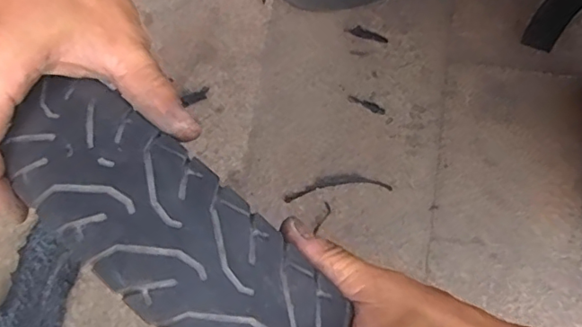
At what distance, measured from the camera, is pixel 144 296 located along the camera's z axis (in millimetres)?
219

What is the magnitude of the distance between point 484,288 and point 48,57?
47.5 centimetres

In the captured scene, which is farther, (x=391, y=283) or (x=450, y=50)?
(x=450, y=50)

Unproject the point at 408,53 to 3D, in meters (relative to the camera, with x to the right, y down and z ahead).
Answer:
(0.131, -0.123, 0.621)

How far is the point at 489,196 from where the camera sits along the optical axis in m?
0.59

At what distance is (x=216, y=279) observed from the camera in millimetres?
219

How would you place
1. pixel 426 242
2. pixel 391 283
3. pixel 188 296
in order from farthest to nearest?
pixel 426 242
pixel 391 283
pixel 188 296

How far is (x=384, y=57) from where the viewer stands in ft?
2.04

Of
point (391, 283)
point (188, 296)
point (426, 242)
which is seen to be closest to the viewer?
point (188, 296)

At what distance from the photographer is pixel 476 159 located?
0.59 meters

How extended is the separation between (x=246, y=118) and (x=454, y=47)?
0.800 feet

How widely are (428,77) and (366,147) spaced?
0.10 meters

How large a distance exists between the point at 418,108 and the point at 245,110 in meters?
0.19

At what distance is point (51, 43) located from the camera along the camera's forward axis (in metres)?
0.24

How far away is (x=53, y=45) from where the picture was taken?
23.8 cm

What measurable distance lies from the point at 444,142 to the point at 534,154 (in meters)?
0.10

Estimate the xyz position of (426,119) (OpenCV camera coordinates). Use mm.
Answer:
(147, -47, 605)

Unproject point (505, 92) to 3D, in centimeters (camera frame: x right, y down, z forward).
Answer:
(23.4, -7.8, 60.8)

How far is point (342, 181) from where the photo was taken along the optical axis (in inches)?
23.31

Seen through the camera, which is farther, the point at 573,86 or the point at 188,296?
the point at 573,86

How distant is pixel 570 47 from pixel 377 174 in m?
0.26

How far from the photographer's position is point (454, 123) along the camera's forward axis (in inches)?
23.74
